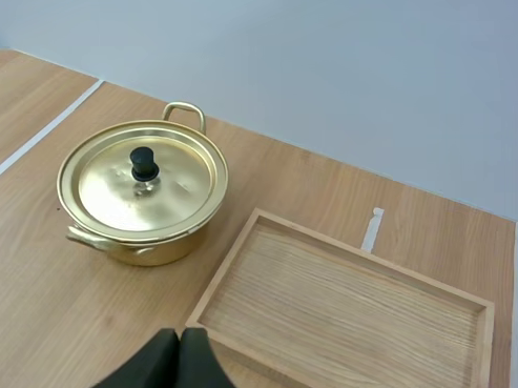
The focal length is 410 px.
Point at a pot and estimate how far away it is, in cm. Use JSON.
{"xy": [142, 188], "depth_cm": 39.8}
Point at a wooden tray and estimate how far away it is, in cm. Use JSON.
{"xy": [370, 337], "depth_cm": 38.7}
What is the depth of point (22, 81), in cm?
61.7
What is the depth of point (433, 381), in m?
0.363
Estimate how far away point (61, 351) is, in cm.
37.3
